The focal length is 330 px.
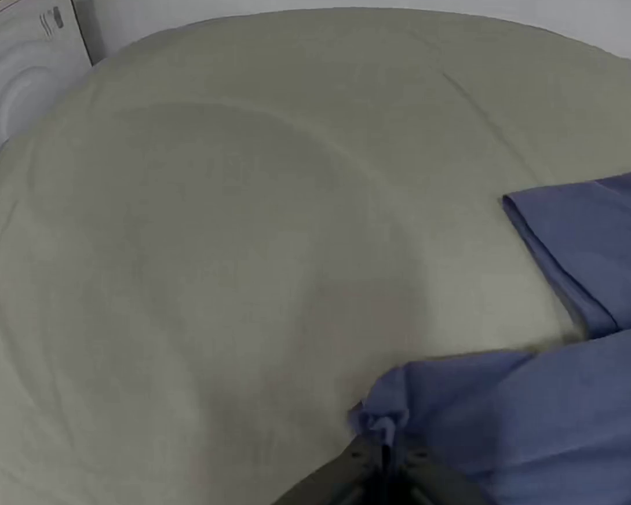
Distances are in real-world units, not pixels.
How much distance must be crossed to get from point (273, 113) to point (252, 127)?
0.070 feet

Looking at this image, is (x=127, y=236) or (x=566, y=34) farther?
(x=566, y=34)

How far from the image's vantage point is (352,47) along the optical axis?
0.34m

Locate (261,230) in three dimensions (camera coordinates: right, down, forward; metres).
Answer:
(-0.026, -0.011, 0.154)

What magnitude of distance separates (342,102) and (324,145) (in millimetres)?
63

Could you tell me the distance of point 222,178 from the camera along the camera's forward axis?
0.19 m

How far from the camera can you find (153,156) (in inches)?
8.82

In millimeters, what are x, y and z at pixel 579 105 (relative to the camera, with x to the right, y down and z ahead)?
(240, -156, 228)

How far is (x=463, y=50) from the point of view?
0.33 metres

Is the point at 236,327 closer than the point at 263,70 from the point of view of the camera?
Yes

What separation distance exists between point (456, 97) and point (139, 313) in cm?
25.6

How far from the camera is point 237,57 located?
1.204 ft

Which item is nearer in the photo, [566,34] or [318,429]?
[318,429]

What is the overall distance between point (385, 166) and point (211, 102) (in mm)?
184

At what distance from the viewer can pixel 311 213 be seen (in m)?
0.16

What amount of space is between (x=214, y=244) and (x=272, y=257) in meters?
0.03

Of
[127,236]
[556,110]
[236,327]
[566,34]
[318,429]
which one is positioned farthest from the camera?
[566,34]

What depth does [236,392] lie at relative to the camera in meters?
0.11

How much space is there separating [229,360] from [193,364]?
0.02 metres

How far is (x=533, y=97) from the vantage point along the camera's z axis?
23.3 cm

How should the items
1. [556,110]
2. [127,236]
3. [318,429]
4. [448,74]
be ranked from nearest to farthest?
[318,429]
[127,236]
[556,110]
[448,74]

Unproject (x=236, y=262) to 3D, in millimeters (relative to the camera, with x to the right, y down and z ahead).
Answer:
(-35, 4, 145)

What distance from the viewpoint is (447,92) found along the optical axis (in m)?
0.23
